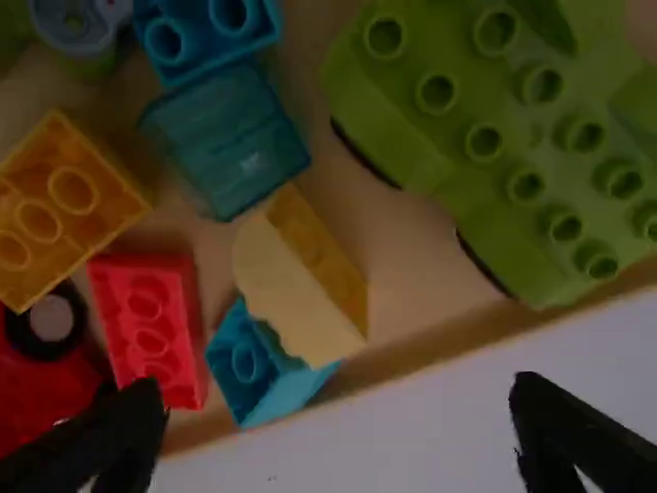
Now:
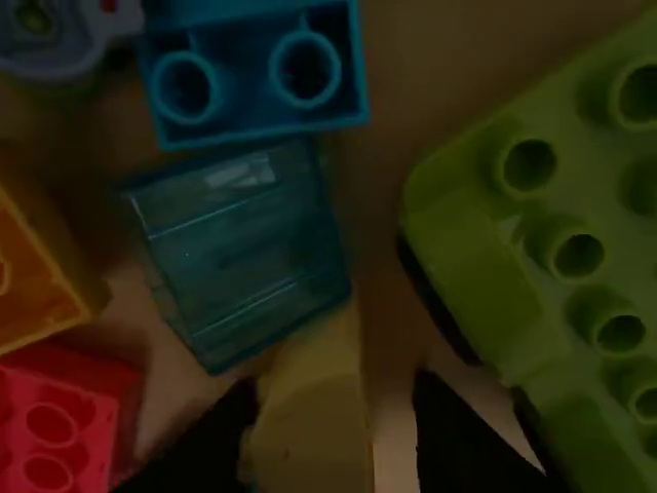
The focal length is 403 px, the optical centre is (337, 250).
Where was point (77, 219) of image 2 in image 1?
[125, 159]
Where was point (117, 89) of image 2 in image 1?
[128, 60]
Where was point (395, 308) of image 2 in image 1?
[354, 174]
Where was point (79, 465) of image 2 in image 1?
[168, 333]
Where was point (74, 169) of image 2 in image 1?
[114, 124]
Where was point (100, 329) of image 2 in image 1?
[158, 237]
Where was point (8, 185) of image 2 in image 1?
[81, 131]
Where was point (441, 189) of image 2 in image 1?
[340, 67]
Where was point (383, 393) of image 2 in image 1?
[364, 244]
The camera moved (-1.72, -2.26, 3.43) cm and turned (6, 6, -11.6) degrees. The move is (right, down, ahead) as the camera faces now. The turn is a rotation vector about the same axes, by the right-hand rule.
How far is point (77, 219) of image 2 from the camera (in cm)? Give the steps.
Same point in image 1: (125, 159)
Lens distortion: small
With the camera's turn undone = (125, 159) rotated by (-6, -6, 11.6) degrees = (94, 152)
Shift in y = 152 - 219 = -67 px
Pixels from centre = 152 - 250 = -98 px
Depth = (focal length × move down - pixels from centre × move ahead) / shift = (403 × (-2.26) - (-98) × 3.43) / (-67) = (-910.78 - (-336.14)) / (-67) = -574.64 / (-67) = 8.6 cm
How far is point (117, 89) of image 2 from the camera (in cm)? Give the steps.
Same point in image 1: (128, 60)
Lens distortion: small
With the camera's turn undone = (128, 60) rotated by (-6, -6, 11.6) degrees = (123, 58)
Shift in y = 58 - 89 = -31 px
Pixels from centre = 58 - 250 = -192 px
Depth = (focal length × move down - pixels from centre × move ahead) / shift = (403 × (-2.26) - (-192) × 3.43) / (-31) = (-910.78 - (-658.56)) / (-31) = -252.22 / (-31) = 8.1 cm
